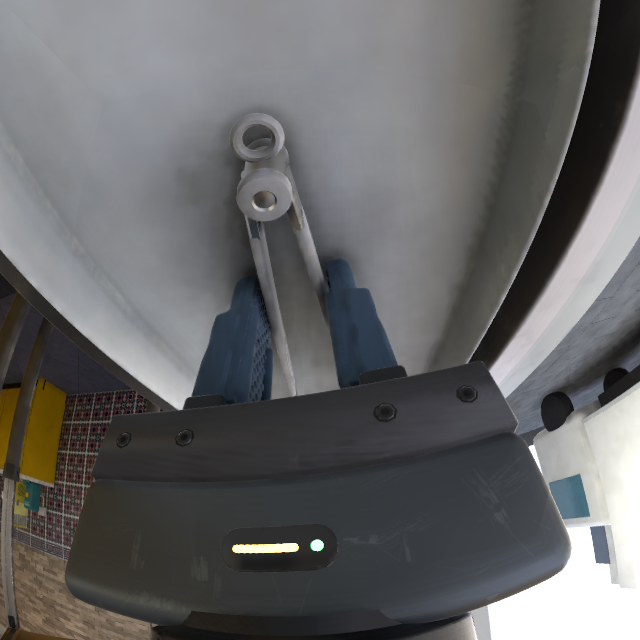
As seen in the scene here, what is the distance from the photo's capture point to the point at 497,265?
0.134 meters

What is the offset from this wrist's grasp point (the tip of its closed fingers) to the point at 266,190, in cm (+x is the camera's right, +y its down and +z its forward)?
(-0.4, -2.2, -7.1)

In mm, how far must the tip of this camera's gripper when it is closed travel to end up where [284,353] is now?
35

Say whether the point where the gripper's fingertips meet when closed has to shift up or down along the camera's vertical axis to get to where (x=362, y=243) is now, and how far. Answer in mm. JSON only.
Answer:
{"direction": "up", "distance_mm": 22}

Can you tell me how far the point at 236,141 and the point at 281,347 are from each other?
10.3 cm

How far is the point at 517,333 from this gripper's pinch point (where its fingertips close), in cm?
15.5

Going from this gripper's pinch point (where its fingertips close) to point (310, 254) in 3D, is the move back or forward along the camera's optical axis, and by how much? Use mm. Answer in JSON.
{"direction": "back", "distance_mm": 41}

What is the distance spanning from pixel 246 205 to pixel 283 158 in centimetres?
2.5

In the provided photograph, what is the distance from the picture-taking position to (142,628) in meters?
1.192

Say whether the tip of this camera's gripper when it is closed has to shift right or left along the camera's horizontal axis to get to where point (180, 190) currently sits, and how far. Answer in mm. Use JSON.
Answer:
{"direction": "left", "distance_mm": 42}

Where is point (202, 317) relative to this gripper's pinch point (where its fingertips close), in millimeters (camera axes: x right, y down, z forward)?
(-56, 12, 20)

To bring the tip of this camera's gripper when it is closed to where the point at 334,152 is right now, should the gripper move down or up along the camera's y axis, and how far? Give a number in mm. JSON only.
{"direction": "up", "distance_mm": 47}

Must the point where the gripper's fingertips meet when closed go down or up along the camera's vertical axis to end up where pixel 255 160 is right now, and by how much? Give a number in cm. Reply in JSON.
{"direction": "up", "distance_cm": 3.4}

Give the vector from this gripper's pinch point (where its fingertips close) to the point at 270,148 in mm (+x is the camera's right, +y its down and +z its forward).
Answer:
(-3, -37, -69)

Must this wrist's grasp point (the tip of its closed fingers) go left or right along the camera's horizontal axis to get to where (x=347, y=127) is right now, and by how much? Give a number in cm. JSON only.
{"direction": "right", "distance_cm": 2.1}

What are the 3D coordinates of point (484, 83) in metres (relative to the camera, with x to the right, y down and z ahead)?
(0.059, -0.084, 0.081)

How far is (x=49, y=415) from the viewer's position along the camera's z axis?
1.998m

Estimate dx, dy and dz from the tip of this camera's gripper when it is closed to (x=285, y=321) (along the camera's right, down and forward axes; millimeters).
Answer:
(-9, 14, 33)

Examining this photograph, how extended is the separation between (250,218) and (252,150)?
22 millimetres

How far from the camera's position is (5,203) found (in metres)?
0.072
